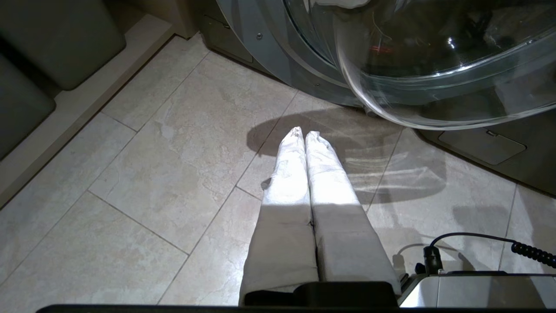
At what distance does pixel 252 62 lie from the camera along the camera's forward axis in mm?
946

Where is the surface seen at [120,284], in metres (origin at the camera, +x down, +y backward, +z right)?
(0.317, -0.709, -0.396)

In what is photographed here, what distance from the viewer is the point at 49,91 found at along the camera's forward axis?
86.9 centimetres

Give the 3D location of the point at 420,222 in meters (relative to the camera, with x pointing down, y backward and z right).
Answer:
(0.172, -0.763, 0.386)

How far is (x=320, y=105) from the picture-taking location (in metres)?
0.92

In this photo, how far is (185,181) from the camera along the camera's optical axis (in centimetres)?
81.7

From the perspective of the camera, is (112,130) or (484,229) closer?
(484,229)

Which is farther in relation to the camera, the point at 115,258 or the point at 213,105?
the point at 213,105

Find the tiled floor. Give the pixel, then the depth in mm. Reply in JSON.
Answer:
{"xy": [152, 173], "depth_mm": 828}

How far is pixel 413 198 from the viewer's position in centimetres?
79.0

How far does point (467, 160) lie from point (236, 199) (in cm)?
68.8

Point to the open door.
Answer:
[434,64]

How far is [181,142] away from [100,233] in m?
0.33

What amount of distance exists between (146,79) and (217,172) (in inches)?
17.18

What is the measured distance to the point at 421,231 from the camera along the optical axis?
2.475ft

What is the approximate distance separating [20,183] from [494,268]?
1.30 metres

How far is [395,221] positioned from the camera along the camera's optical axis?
0.77 metres

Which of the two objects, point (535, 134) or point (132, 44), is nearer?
point (535, 134)

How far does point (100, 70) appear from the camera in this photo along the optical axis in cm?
91.2
